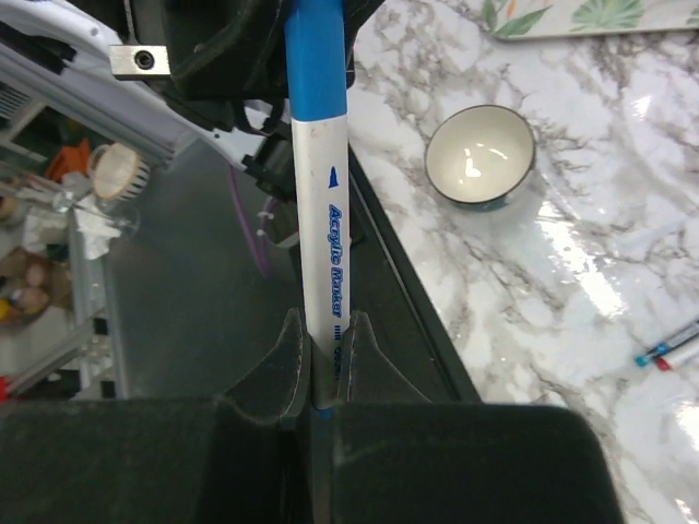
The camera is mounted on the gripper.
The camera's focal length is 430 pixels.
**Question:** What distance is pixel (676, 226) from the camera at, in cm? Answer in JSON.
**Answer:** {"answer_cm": 40.4}

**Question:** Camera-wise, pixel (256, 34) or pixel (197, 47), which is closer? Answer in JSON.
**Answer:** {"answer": "pixel (256, 34)"}

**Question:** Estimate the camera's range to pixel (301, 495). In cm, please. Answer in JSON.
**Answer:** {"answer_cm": 6.5}

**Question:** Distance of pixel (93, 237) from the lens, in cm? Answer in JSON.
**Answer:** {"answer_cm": 79.5}

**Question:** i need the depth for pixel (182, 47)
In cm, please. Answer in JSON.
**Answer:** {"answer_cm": 12.4}

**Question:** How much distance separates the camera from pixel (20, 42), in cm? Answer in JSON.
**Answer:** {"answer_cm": 36.4}

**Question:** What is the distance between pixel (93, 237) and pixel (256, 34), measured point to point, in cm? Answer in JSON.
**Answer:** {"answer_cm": 84.3}

